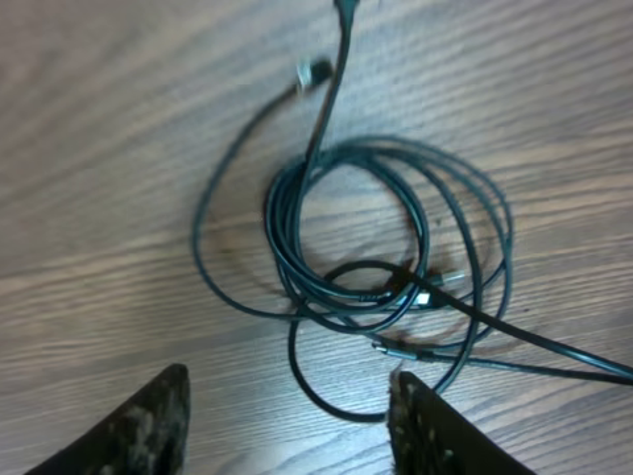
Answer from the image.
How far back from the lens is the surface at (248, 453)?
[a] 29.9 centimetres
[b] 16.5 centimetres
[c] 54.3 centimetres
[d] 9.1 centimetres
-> [a]
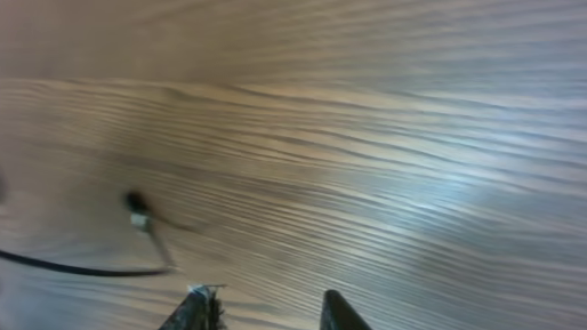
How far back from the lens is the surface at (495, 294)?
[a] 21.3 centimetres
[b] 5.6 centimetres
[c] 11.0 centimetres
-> [a]
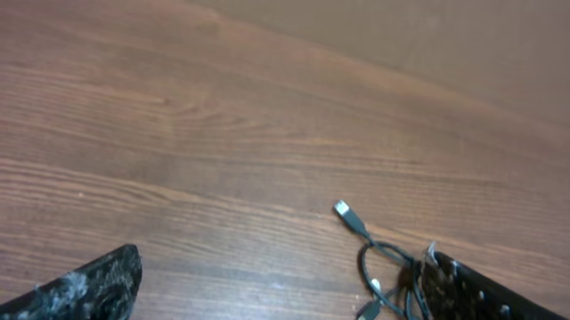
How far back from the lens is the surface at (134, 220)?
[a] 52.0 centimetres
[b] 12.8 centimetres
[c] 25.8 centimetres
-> [c]
